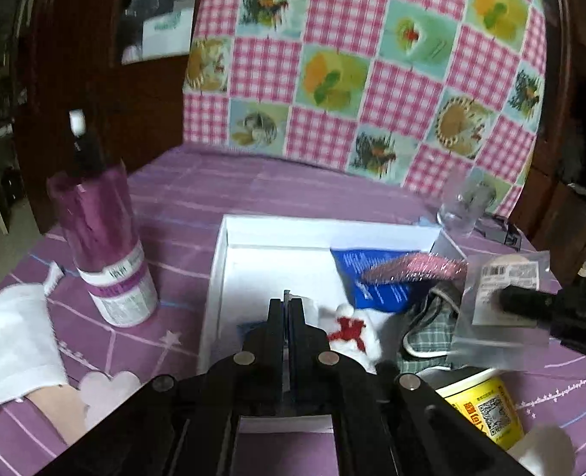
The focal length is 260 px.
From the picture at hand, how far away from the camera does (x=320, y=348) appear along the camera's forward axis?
0.085 m

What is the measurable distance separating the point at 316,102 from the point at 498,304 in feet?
1.377

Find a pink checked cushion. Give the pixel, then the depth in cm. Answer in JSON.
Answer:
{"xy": [362, 58], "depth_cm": 34.8}

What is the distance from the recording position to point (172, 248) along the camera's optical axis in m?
0.269

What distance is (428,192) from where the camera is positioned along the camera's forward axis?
49.2 cm

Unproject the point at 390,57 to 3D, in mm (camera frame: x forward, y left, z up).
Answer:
(332, -163, 293)

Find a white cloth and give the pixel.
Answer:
(12, 349)

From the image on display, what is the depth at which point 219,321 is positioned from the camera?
0.658 feet

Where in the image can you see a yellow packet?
(486, 409)

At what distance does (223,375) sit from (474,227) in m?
0.451

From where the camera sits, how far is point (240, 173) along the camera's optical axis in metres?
0.456

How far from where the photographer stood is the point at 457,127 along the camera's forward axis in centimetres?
37.7

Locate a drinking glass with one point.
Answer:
(465, 204)

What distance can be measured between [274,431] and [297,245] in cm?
19.3

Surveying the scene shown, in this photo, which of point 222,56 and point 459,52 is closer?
point 459,52

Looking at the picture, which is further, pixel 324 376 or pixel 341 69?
pixel 341 69

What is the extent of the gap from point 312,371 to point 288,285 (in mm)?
172

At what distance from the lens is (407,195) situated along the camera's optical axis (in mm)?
471

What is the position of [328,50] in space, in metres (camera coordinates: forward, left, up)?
(0.354, -0.062, 0.313)

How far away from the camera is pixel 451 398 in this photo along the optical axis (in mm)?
137

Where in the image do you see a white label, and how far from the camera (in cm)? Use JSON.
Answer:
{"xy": [504, 289], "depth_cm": 13.6}

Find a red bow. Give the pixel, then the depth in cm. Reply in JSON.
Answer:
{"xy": [348, 332], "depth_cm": 16.4}

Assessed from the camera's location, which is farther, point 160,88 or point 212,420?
point 160,88
